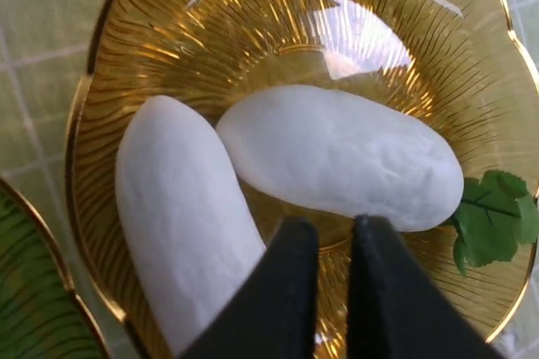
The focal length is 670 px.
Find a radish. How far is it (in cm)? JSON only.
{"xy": [195, 244], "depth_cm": 24.4}
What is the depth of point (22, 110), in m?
0.267
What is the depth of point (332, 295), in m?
0.333
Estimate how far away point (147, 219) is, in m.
0.244
